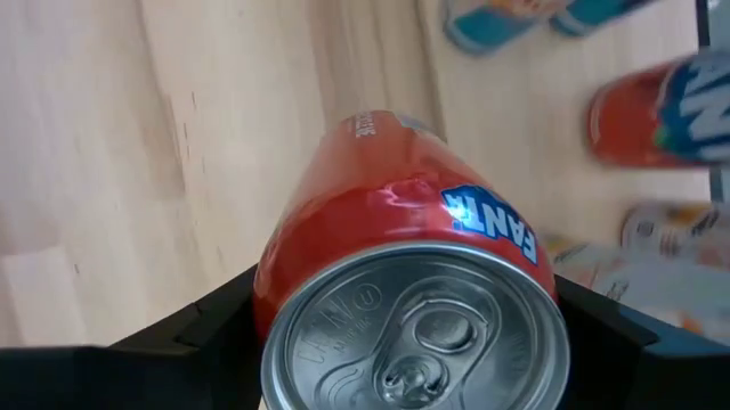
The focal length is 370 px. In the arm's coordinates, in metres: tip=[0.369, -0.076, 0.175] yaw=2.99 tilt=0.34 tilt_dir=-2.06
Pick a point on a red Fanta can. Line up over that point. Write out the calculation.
Red Fanta can: at (408, 319)
Spot straight below the gripper: (396, 269)
Offset right in the image ≈ -0.006 m, ignoring height (the point only appears right of the landing spot because of the viewpoint)
Offset up in the image ≈ -0.002 m
Image right, in the arm's axes = (cos(yaw), sin(yaw)) = (cos(2.99), sin(2.99)) = (-0.989, 0.151)
Image up, in the arm's axes = (-sin(yaw), cos(yaw)) = (-0.151, -0.989)
Move = offset right × image right + offset up × image up = -0.006 × (-0.989, 0.151) + (-0.002) × (-0.151, -0.989) = (0.006, 0.001) m
Goal = tip + move = (0.369, -0.076) + (0.006, 0.001) = (0.375, -0.075) m
Distance to move = √(0.006² + 0.001²) = 0.006 m
Already lined up (within 0.02 m)? 0.006 < 0.02, so yes
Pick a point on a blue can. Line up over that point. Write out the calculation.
Blue can: at (572, 26)
Spot straight below the gripper: (396, 269)
Offset right in the image ≈ 0.141 m
Offset up in the image ≈ 0.131 m
Image right, in the arm's axes = (cos(yaw), sin(yaw)) = (cos(2.99), sin(2.99)) = (-0.989, 0.151)
Image up, in the arm's axes = (-sin(yaw), cos(yaw)) = (-0.151, -0.989)
Move = offset right × image right + offset up × image up = 0.141 × (-0.989, 0.151) + 0.131 × (-0.151, -0.989) = (-0.159, -0.108) m
Goal = tip + move = (0.369, -0.076) + (-0.159, -0.108) = (0.210, -0.184) m
Distance to move = √((-0.159)² + (-0.108)²) = 0.192 m
Already lined up (within 0.02 m)? 0.192 ≥ 0.02, so no
